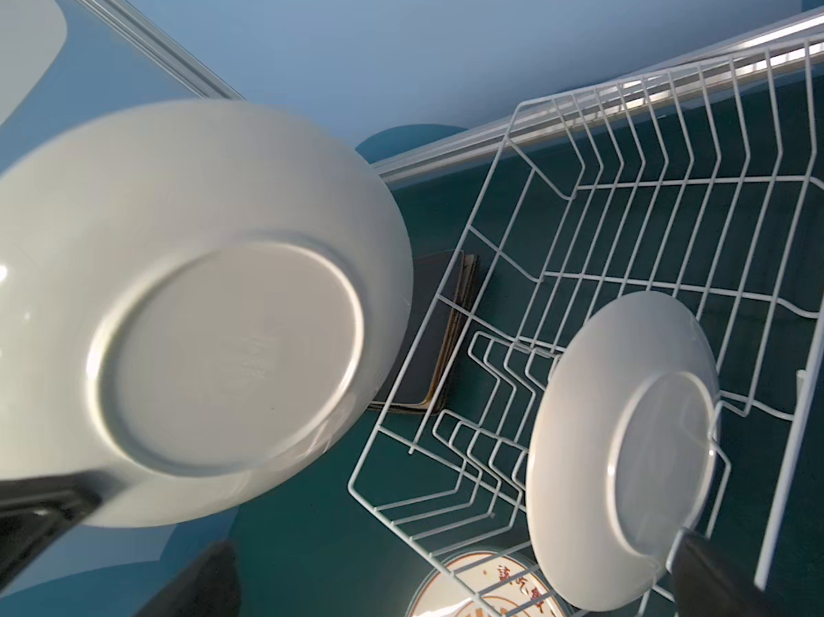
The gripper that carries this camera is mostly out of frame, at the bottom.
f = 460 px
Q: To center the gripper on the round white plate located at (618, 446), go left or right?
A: Right
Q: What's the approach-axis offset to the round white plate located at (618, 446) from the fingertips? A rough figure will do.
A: Around 127 mm
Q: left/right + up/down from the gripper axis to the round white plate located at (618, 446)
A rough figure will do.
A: 96 mm to the right / 95 mm down
